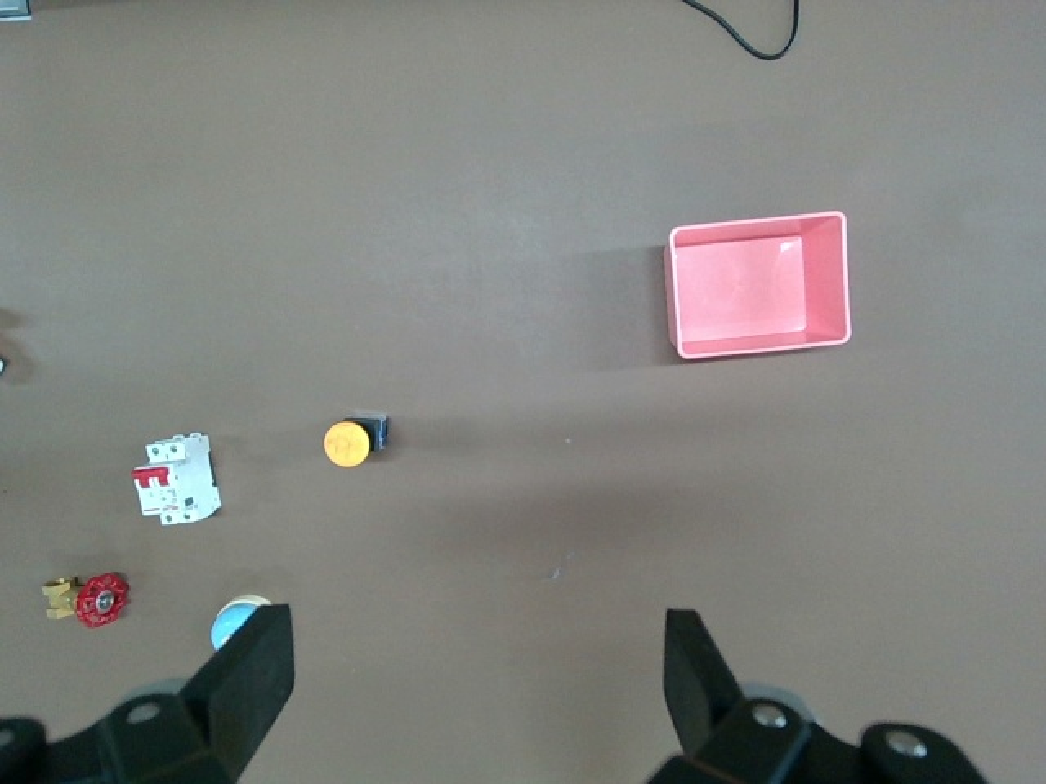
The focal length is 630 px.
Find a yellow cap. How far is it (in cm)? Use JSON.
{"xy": [347, 441], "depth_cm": 54.8}
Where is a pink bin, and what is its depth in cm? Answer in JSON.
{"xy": [757, 286], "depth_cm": 59.0}
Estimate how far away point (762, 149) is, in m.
0.576
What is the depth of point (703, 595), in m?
0.628
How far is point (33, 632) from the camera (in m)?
0.653
